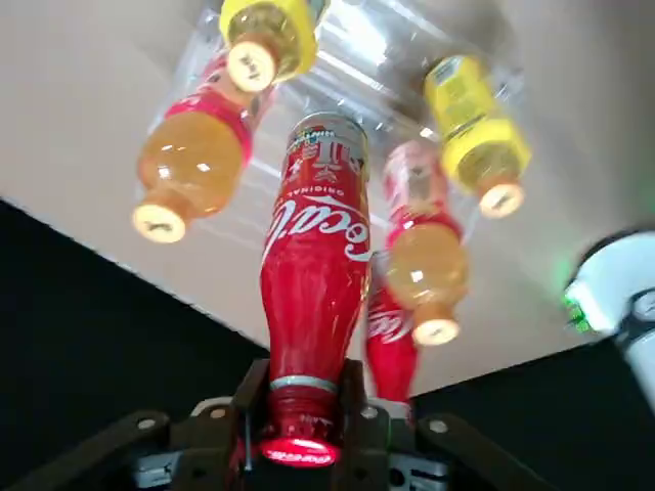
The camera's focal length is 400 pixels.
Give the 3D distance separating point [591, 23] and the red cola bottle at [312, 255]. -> That's roughly 42.3 cm.
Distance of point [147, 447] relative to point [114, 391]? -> About 65.0 cm.
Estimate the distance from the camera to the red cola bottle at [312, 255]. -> Somewhere near 15.4 cm.
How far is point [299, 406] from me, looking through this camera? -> 12.4 cm, roughly.
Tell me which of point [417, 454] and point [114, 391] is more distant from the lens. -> Point [114, 391], I'd say.
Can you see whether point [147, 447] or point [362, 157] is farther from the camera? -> That would be point [362, 157].
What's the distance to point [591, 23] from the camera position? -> It's 39.1 cm away.
